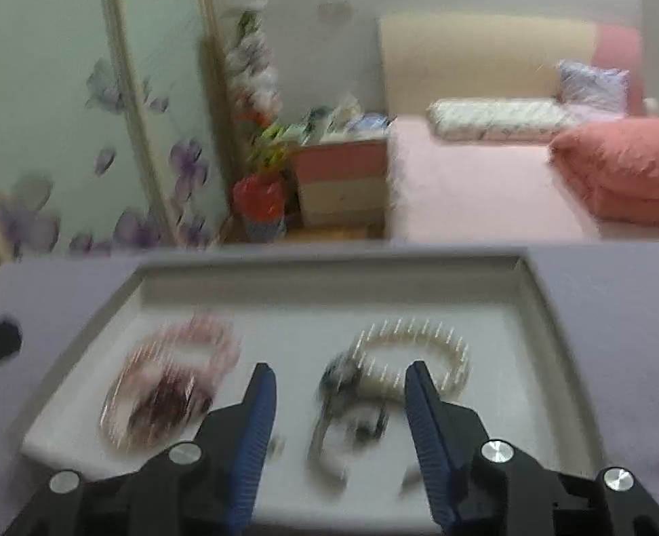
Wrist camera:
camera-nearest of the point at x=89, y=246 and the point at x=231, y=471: the point at x=231, y=471
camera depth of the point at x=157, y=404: 23 centimetres
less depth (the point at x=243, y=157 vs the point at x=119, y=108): the point at x=119, y=108
